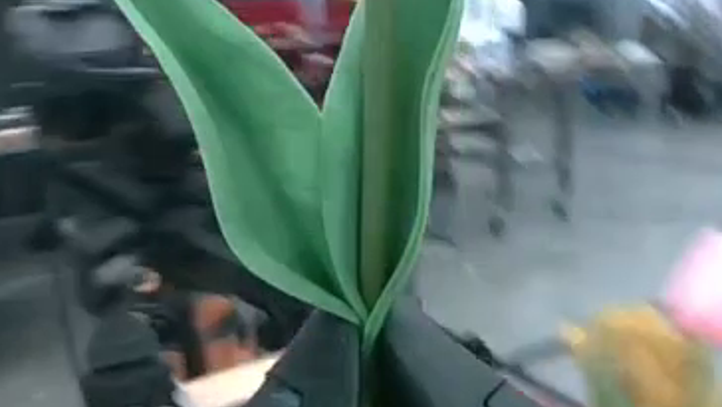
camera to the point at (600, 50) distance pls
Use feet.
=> 14.8ft.
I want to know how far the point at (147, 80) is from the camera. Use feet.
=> 1.3ft.
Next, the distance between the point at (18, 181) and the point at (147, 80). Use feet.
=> 8.7ft.
